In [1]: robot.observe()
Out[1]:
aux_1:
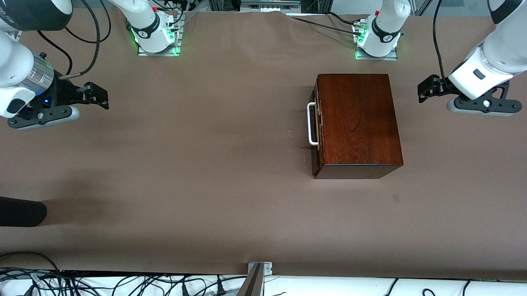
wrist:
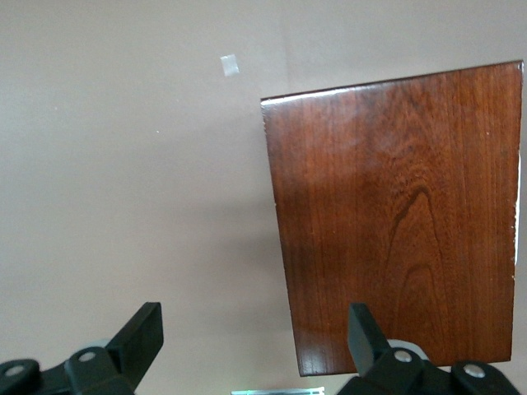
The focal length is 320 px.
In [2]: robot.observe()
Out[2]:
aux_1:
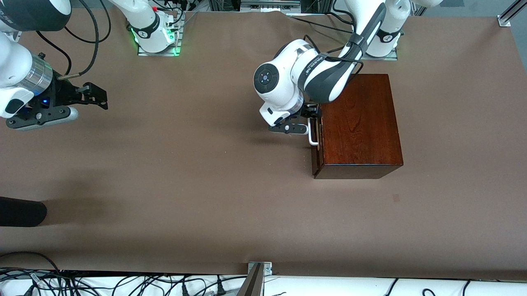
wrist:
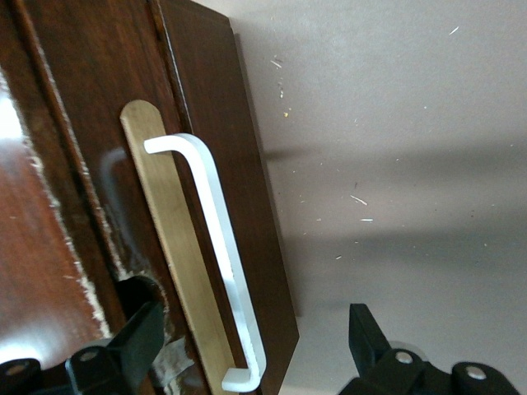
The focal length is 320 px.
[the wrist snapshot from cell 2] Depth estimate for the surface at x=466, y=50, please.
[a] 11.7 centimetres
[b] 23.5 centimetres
[b] 23.5 centimetres
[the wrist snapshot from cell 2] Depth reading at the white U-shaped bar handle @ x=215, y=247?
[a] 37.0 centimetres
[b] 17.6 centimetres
[b] 17.6 centimetres
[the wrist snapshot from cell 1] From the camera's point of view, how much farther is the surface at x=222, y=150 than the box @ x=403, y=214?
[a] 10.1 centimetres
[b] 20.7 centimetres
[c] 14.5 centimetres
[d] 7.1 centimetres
[b] 20.7 centimetres
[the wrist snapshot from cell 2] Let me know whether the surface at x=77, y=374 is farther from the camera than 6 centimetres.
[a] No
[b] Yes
[b] Yes
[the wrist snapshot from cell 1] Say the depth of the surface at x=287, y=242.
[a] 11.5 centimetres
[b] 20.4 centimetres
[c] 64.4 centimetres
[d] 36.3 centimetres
[d] 36.3 centimetres
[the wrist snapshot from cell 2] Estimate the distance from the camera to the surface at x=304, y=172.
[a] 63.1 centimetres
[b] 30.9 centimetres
[b] 30.9 centimetres
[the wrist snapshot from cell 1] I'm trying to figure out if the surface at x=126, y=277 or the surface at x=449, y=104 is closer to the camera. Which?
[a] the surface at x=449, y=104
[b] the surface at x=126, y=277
[a] the surface at x=449, y=104
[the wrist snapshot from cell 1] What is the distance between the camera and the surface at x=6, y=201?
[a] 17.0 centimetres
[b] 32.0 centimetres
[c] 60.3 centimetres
[c] 60.3 centimetres
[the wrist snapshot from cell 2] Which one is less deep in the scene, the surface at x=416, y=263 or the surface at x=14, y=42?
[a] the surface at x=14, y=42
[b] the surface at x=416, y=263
[a] the surface at x=14, y=42
